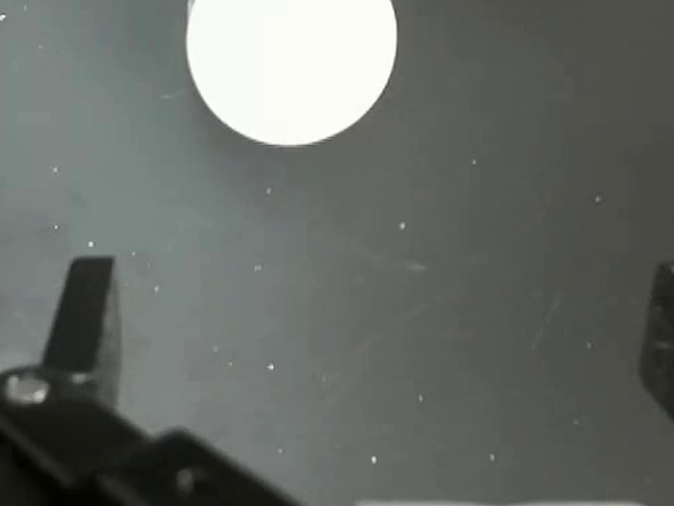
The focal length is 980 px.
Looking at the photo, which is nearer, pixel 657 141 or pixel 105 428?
pixel 105 428

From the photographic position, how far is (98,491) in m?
0.091

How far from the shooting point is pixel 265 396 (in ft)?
1.235

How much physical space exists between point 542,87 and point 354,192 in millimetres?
74

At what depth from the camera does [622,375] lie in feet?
1.294

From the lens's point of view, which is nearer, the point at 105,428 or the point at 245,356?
the point at 105,428

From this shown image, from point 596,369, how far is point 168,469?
0.320m

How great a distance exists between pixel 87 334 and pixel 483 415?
28.2 cm

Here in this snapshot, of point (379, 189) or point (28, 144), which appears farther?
point (379, 189)

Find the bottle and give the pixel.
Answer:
[291,38]

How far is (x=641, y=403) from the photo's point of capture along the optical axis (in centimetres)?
40.0

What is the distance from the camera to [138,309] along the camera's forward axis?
0.357 meters

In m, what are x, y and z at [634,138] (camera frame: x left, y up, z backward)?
(-0.104, 0.041, -0.365)

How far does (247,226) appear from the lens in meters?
0.354

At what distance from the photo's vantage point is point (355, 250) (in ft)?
1.191

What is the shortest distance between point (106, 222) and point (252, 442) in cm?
10.3

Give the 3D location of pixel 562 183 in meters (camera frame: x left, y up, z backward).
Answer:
(-0.080, 0.026, -0.366)

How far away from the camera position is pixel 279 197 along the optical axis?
35.2 centimetres
